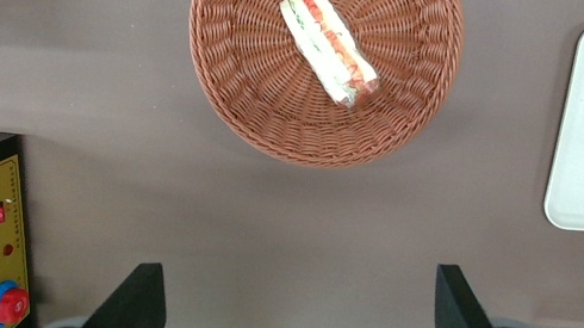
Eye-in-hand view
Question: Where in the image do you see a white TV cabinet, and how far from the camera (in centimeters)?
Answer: I'd need a view that shows the white TV cabinet, and this one doesn't.

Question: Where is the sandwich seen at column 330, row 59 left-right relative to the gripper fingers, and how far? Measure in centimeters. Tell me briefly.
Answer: Around 0.7 centimeters to the right.

